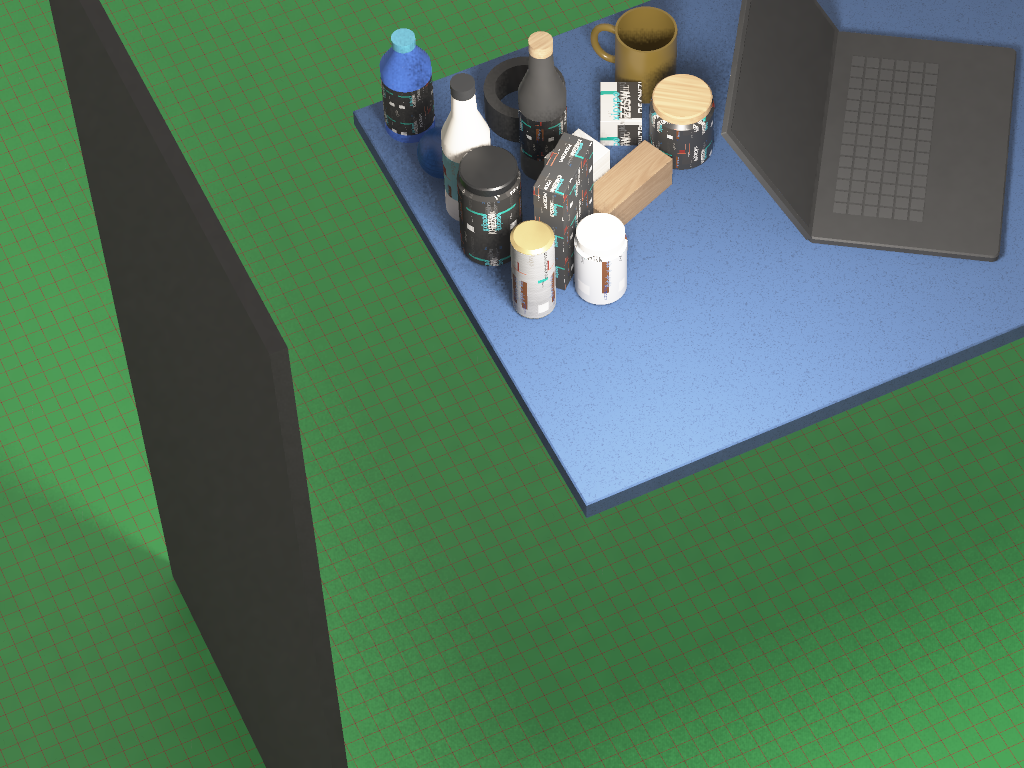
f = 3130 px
**Check which of the spot at [382, 32] and the box near [621, 113] is farther from the camera.**
Probably the spot at [382, 32].

**I'm checking: the bottle near [540, 106] further than 7 metres from the camera?**
No.

**Compute the depth of the spot at [585, 17] in camera coordinates. Round it.**
The camera is 5.3 metres from the spot at [585, 17].

**What's the depth to the jar near [488, 204]? Round it.**
The jar near [488, 204] sits about 3.8 metres away.

**Say the depth of the spot at [764, 89]. Round it.**
It's 3.9 metres away.

